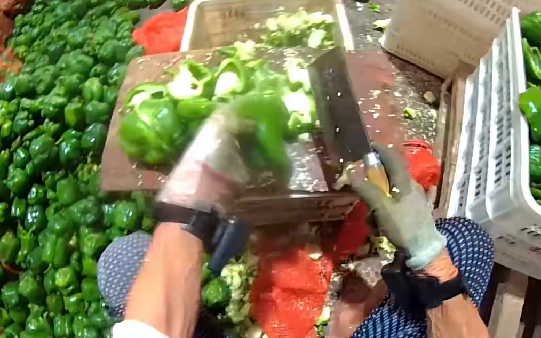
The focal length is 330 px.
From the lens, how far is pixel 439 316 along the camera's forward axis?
301 mm

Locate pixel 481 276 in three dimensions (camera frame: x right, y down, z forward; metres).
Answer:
(0.275, 0.133, 0.346)

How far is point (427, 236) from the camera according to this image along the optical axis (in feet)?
1.028

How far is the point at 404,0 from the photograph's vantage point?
80.9cm

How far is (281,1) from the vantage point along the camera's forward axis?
0.758 meters

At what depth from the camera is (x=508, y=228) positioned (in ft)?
1.460

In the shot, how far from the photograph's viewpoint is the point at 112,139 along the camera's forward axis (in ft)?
1.713

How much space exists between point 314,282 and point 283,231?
136mm

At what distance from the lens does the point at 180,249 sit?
0.313m

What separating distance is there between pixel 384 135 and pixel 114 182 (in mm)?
471

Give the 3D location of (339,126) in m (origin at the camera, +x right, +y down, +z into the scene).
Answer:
(0.088, -0.056, 0.418)

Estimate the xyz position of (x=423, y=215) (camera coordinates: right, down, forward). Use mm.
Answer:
(165, 47, 324)

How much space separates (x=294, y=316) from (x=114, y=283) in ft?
1.309

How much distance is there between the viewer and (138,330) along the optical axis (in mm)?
250

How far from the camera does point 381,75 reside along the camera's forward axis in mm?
592

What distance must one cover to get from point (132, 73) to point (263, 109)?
385mm

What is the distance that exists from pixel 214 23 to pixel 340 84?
0.532 metres

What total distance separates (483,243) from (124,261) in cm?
45.7
